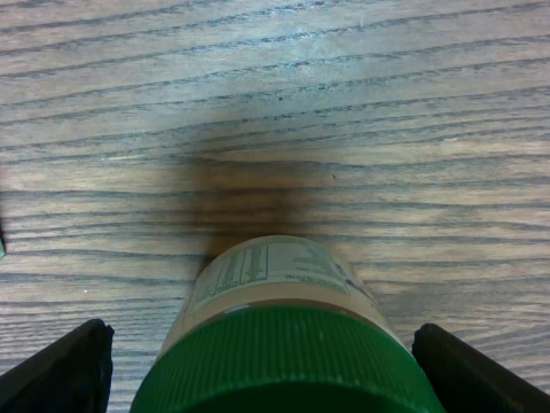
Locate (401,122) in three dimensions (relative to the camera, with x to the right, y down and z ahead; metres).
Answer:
(0.044, -0.030, 0.130)

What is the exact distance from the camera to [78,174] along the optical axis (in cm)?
13.0

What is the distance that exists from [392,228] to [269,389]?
0.303 feet

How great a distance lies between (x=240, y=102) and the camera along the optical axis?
0.418 feet

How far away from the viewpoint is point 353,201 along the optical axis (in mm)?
134

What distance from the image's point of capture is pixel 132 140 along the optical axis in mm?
129

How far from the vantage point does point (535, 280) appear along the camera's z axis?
0.464 feet

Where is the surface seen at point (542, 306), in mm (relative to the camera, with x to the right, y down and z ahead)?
(103, 39, 143)

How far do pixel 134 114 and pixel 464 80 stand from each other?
0.115 metres

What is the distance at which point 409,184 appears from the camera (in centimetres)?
13.4

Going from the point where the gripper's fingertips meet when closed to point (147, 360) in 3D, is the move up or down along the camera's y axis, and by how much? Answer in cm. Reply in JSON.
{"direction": "down", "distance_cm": 2.5}

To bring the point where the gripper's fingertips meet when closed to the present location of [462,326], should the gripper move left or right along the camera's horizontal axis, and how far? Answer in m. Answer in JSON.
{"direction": "right", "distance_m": 0.073}

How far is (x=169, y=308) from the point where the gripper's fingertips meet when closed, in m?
0.059

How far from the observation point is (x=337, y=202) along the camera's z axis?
0.440ft

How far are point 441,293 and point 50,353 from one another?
128 millimetres

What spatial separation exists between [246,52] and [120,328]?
0.111m

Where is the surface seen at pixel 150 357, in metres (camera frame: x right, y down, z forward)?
(-0.048, 0.058, 0.142)

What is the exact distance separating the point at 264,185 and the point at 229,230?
0.067 feet

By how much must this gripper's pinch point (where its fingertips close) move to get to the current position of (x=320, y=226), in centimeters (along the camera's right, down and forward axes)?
(1.7, -2.7, 4.1)

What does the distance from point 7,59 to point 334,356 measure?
0.139 metres

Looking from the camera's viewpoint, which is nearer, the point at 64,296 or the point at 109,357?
the point at 109,357

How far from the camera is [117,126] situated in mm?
128

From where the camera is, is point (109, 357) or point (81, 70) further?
point (81, 70)

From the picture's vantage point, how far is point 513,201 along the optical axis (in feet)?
0.446

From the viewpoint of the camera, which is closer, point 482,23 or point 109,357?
point 109,357
